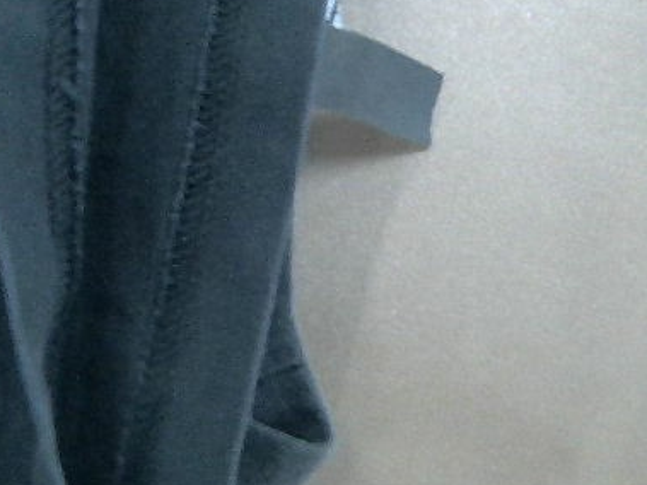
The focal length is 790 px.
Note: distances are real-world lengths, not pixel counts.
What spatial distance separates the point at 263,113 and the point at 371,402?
62 millimetres

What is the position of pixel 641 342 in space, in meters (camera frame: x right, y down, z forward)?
(0.070, 0.022, 0.177)

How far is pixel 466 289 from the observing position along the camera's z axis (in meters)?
0.17

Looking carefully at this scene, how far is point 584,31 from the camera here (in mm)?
182

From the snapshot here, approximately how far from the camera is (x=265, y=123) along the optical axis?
146 mm

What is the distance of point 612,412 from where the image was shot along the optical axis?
17.3 centimetres

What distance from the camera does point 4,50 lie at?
143 mm

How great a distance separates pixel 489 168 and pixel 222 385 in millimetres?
75

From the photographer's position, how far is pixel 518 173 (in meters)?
0.17

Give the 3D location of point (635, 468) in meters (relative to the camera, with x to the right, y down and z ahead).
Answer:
(0.067, 0.049, 0.173)

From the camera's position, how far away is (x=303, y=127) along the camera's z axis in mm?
147

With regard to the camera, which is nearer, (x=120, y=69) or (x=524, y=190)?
(x=120, y=69)

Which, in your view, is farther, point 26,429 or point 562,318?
point 562,318

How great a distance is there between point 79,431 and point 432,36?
10.9cm

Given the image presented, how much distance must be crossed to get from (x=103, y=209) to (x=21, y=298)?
0.071ft

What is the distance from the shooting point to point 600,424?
17.2 cm

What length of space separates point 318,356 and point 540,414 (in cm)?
5.0

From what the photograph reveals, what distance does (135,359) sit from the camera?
13.9cm

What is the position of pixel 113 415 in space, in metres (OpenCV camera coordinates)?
(-0.037, 0.031, 0.137)

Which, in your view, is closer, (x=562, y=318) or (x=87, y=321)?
(x=87, y=321)
